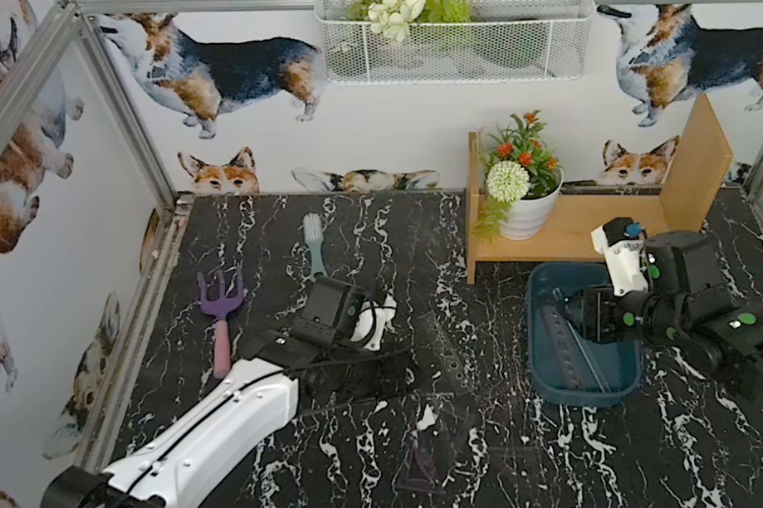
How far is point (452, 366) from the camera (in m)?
0.993
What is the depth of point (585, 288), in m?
0.745
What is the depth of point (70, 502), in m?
0.429
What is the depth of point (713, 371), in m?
0.586
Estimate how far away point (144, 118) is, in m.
1.124
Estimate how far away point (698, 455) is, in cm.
90.0
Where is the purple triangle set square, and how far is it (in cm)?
(418, 473), 88.5 cm
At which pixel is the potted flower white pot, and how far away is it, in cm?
(522, 181), 93.4 cm
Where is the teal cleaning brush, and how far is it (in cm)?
(313, 222), 119.0 cm
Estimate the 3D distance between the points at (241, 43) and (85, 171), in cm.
31.3
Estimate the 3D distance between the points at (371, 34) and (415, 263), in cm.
42.5
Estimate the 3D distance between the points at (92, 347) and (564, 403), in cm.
76.0
